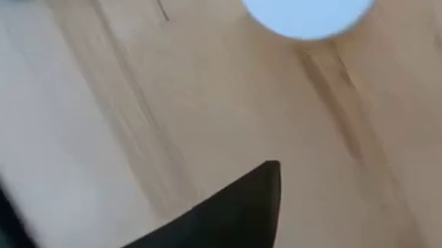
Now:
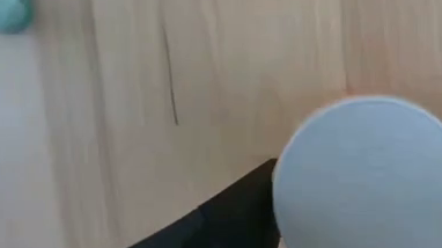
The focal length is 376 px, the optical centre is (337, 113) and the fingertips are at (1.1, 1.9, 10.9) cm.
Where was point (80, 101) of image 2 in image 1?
[91, 30]
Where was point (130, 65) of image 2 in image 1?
out of view
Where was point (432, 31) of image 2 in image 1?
out of view
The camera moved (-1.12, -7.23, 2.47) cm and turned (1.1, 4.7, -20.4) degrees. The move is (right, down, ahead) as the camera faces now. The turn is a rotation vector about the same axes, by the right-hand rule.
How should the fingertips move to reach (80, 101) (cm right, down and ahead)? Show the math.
Same point in image 1: (91, 30)
Lens distortion: small
With the camera's turn undone = (91, 30) rotated by (-1.1, -4.7, 20.4) degrees = (93, -57)
Shift in y = -57 − 101 = -158 px
Pixels from centre = -57 − 113 = -170 px
Depth = (focal length × move down − pixels from centre × move ahead) / shift = (376 × (-7.23) − (-170) × 2.47) / (-158) = (-2718.48 − (-419.9)) / (-158) = -2298.58 / (-158) = 14.5 cm
Right of the camera = (x − centre x) × depth / focal length = (80 − 337) × 14.5 / 376 = -9.9 cm
Down from the camera = (y − centre y) × depth / focal length = (101 − 113) × 14.5 / 376 = -0.5 cm
Offset = (right, down, depth) − fingertips = (-9.9, -0.5, 14.5) − (1.1, 1.9, 10.9) = (-11.0, -2.4, 3.6) cm
If I closed now, would that point be between the fingertips? no
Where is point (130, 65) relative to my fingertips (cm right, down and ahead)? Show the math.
Same point in image 1: out of view, so can't triangulate
Estimated depth ≈ 14.3 cm
Right of the camera = (x − centre x) × depth / focal length = (130 − 337) × 14.3 / 376 = -7.9 cm
Down from the camera = (y − centre y) × depth / focal length = (65 − 113) × 14.3 / 376 = -1.8 cm
Offset = (right, down, depth) − fingertips = (-7.9, -1.8, 14.3) − (1.1, 1.9, 10.9) = (-9.0, -3.7, 3.4) cm
If I closed now, would that point be between the fingertips? no
